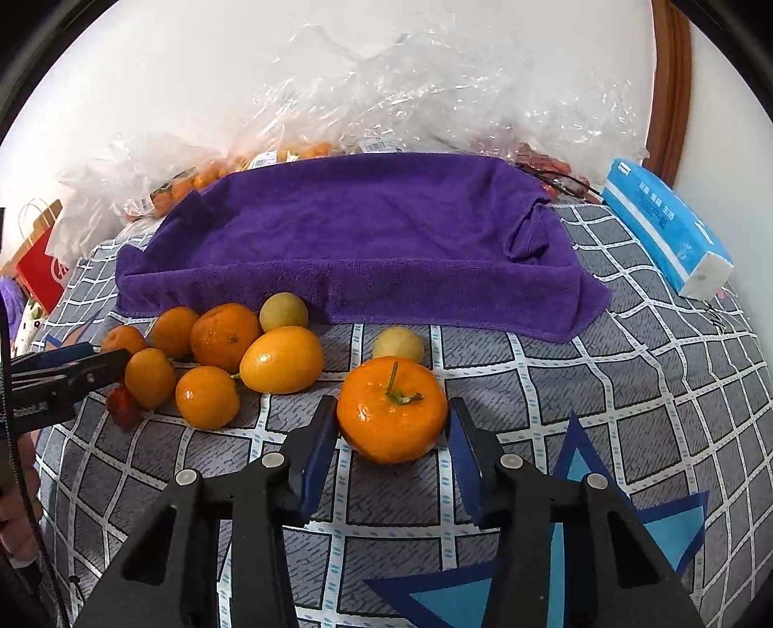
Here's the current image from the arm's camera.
- the stemmed tangerine - width (cm): 4
- distance from the stemmed tangerine located at (x=391, y=411) to the yellow oval fruit located at (x=283, y=360) (cm): 6
- lens-to-stemmed tangerine distance (cm): 10
- the yellow oval fruit distance to camera (cm): 13
